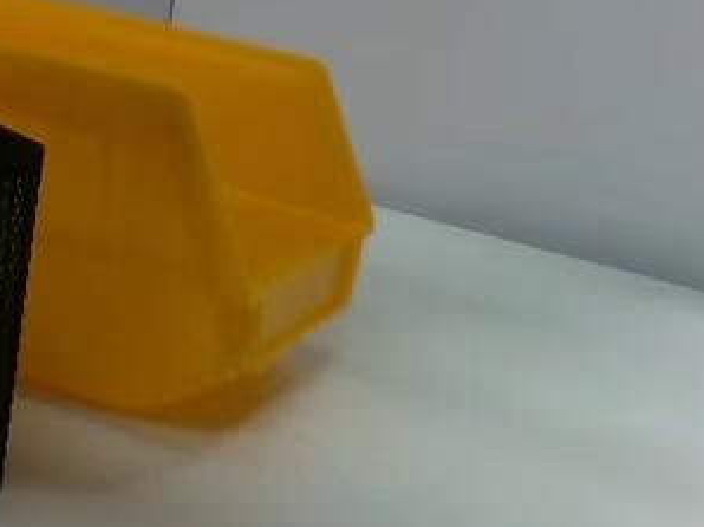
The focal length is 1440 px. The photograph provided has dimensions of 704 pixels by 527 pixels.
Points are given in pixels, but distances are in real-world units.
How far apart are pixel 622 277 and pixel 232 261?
0.41 meters

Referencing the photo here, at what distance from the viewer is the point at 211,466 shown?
0.48 meters

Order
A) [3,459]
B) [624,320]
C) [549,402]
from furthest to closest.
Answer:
[624,320]
[549,402]
[3,459]

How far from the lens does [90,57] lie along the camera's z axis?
1.965ft

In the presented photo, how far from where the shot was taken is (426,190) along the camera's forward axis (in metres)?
0.91

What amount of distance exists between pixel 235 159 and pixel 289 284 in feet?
0.33

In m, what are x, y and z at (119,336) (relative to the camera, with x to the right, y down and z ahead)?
(-0.080, 0.025, 0.490)

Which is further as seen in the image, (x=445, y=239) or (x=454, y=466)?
(x=445, y=239)

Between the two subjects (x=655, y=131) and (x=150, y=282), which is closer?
(x=150, y=282)

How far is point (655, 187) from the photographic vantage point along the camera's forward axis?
876mm

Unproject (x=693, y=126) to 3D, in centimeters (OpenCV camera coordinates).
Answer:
(19.6, -7.9, 86.2)

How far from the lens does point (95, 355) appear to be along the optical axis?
0.50m

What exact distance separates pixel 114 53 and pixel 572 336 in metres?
0.26

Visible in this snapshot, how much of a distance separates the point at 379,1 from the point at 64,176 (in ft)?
1.47

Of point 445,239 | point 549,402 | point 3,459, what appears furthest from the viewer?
point 445,239

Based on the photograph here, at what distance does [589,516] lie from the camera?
50.5cm

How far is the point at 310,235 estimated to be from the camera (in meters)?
0.58

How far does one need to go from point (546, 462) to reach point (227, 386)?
12.3 centimetres

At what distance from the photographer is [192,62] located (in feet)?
1.93

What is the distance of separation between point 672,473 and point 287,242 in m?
0.17

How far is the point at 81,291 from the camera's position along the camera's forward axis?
490 mm

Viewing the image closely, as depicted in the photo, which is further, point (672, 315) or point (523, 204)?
point (523, 204)

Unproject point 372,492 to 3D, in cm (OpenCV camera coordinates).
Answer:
(0.7, 7.7, 48.5)
